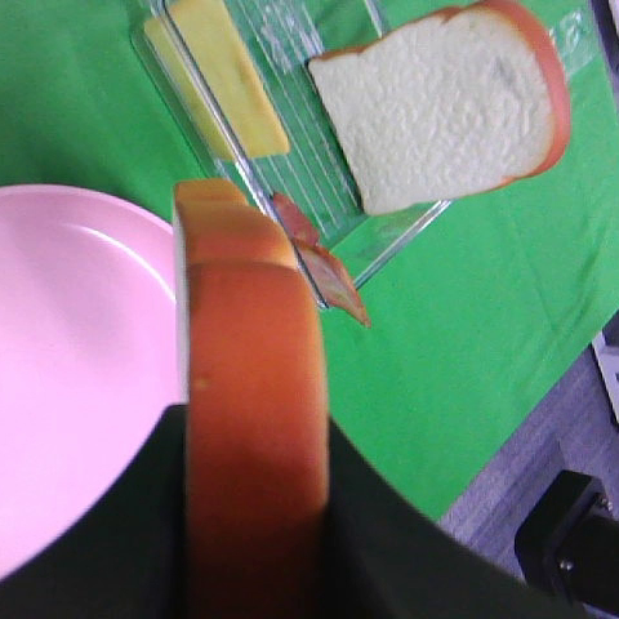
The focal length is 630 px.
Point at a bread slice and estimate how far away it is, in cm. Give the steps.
Position in the image: (450, 108)
Opposite edges: (343, 147), (560, 64)
Size in the image = sqrt((560 - 343)^2 + (147 - 64)^2) = 232 px
Real size: about 12.7 cm
Distance = focal length * real size / size in the image = 630 * 12.7 / 232 = 34.5 cm
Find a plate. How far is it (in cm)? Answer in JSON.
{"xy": [3, 325], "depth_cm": 29.2}
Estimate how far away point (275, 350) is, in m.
0.082
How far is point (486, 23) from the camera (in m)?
0.301
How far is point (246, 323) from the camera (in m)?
0.083
